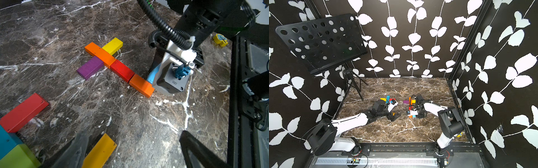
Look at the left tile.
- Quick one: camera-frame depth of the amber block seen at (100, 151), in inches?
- 6.2 inches.
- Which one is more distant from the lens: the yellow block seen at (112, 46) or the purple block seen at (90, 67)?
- The yellow block.
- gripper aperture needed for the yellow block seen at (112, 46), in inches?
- 1.4 inches.
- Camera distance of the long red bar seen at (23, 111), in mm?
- 166 millimeters.
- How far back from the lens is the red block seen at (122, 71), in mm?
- 240 millimeters.
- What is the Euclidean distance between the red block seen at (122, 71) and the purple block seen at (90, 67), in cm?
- 7.9 centimeters.
